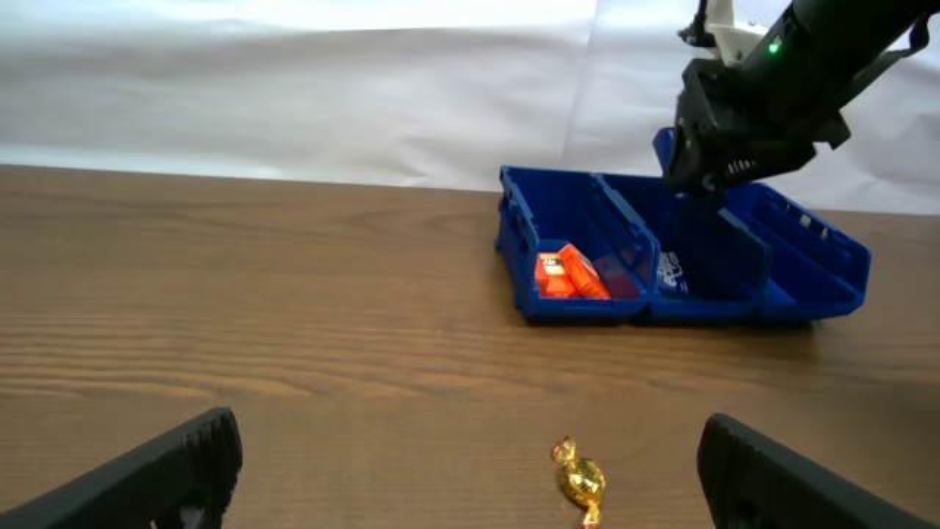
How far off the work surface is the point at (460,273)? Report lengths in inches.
Measured up from the work surface, the point at (460,273) is at 0.0in.

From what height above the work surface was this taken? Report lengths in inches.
The camera is 9.8in above the work surface.

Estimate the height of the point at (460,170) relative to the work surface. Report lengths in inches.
Measured up from the work surface, the point at (460,170) is at 1.1in.

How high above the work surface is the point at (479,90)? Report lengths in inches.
The point at (479,90) is 5.0in above the work surface.

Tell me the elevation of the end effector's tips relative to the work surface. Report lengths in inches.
The tool tip's height over the work surface is 6.6in.

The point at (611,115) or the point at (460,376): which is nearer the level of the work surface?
The one that's lower is the point at (460,376).

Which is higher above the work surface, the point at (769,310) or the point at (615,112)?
Of the point at (769,310) and the point at (615,112), the point at (615,112) is higher.

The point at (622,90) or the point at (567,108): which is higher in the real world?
The one that's higher is the point at (622,90).

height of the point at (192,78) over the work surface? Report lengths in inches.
The point at (192,78) is 4.5in above the work surface.

